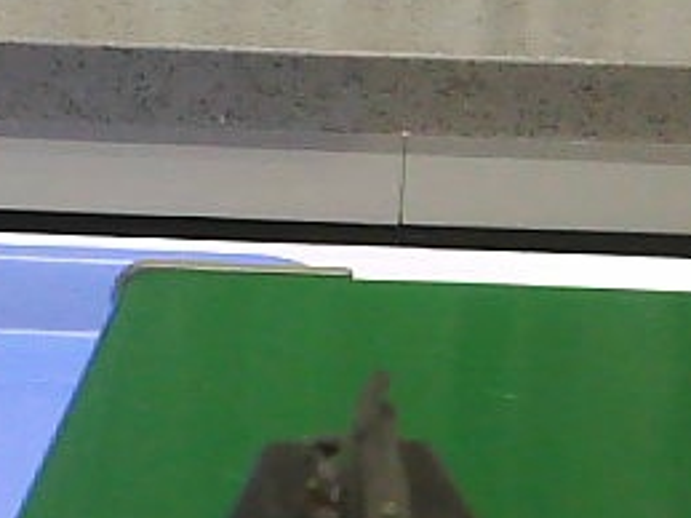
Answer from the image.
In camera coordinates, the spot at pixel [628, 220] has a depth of 631 millimetres.
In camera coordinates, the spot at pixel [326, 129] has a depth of 606 millimetres.
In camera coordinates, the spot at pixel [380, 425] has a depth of 120 millimetres.
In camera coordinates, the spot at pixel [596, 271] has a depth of 612 millimetres.
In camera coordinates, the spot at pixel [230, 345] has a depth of 397 millimetres.
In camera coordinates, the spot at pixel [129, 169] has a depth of 630 millimetres.
